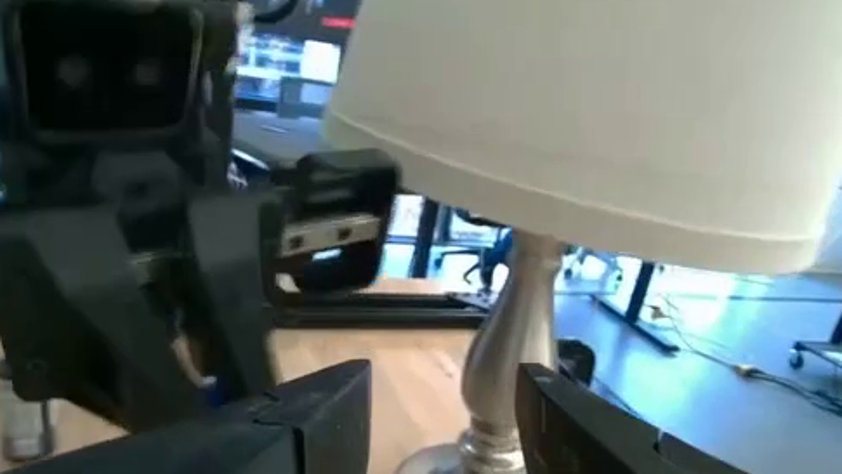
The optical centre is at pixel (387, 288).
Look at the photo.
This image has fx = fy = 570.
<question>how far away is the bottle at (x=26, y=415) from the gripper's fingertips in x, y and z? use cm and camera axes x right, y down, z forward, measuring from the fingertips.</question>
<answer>(-26.9, 7.0, 27.9)</answer>
